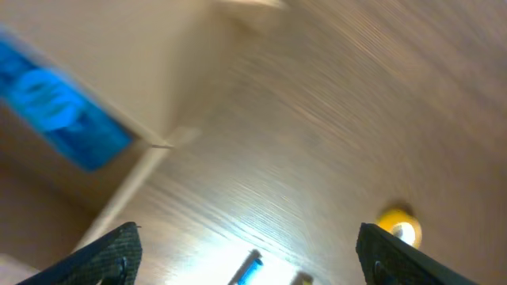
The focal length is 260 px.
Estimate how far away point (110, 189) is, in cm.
28.1
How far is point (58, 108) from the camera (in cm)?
23.7
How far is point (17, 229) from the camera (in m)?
0.275
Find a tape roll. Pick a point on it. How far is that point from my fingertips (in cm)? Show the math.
Where the fingertips would meet: pixel (250, 236), depth ~ 9.5 cm
Tape roll: pixel (397, 222), depth ~ 32.5 cm
Ahead = object depth - fingertip depth = 32.5 - 9.5 = 23.0 cm
Right of the fingertips ~ 18.6 cm
Down from the fingertips ~ 6.8 cm
Straight-line distance = sqrt(ahead**2 + right**2 + down**2) = sqrt(23.0**2 + 18.6**2 + 6.8**2) = 30.4 cm
